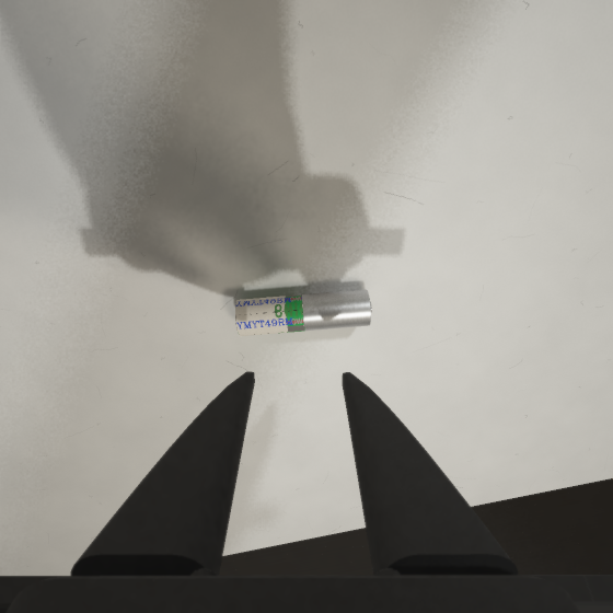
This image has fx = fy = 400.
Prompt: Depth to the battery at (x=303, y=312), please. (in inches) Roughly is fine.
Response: Around 7 in.

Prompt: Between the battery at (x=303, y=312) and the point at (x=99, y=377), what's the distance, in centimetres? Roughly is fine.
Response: Around 13 cm.

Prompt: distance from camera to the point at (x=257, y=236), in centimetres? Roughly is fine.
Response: Around 19 cm.

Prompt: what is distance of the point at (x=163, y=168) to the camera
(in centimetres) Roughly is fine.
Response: Around 17 cm.

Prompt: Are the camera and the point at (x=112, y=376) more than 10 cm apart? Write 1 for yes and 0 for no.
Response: 1

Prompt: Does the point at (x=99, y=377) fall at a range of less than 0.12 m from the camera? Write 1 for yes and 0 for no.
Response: 0

